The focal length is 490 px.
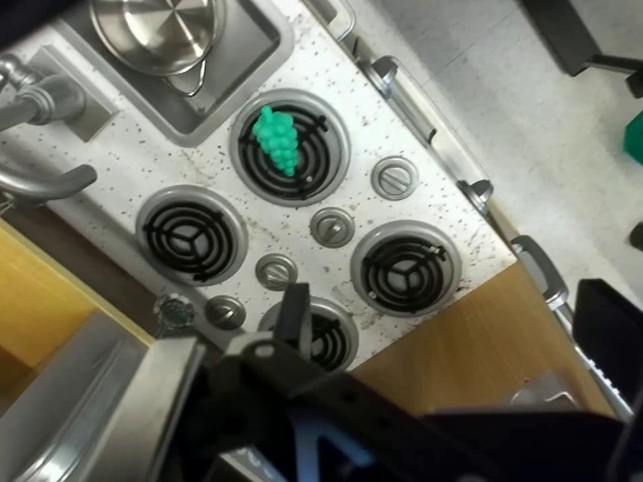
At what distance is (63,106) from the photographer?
512 millimetres

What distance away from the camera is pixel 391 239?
568 millimetres

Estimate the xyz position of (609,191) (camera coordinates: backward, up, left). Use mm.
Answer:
(-1089, 116, -666)

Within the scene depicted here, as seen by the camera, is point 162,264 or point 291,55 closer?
point 291,55

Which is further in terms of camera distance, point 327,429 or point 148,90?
point 148,90

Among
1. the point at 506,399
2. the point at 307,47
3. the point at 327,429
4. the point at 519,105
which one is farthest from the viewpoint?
the point at 519,105

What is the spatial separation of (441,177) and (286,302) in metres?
0.43

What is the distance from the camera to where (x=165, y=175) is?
0.58 metres

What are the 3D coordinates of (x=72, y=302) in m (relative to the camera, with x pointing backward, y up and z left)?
(-0.343, -0.041, 0.166)

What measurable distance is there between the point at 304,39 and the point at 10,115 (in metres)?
0.27

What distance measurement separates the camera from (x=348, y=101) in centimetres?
51.6

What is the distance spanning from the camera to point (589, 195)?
1.10 metres

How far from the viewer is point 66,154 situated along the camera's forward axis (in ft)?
1.91

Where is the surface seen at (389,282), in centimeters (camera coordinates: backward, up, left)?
(-59.1, -5.0, -8.3)

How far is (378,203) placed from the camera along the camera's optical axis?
21.98 inches

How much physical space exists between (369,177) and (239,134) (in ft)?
0.48

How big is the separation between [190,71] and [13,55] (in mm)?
167

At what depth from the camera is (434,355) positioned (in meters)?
0.56

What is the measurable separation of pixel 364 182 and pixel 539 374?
267 millimetres

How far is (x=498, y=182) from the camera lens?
1104 millimetres

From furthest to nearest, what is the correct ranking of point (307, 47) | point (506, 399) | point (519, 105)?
point (519, 105) → point (307, 47) → point (506, 399)

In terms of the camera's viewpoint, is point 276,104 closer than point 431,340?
Yes

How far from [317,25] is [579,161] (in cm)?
82.3
